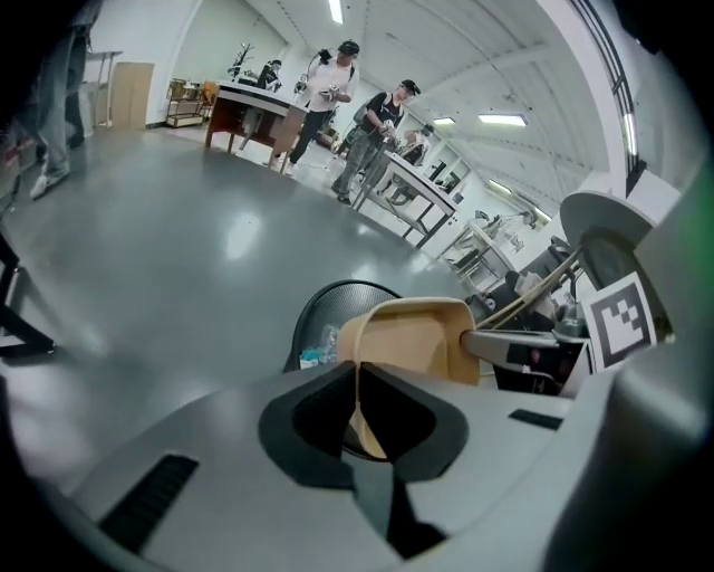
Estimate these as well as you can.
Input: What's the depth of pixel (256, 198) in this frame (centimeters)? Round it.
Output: 68
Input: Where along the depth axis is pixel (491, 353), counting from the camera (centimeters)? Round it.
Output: 13
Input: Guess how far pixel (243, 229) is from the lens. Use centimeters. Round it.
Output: 54
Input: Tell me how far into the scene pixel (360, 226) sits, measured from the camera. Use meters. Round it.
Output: 1.05
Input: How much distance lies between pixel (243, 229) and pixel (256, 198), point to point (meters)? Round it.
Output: 0.26
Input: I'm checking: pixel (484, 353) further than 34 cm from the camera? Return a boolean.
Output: false
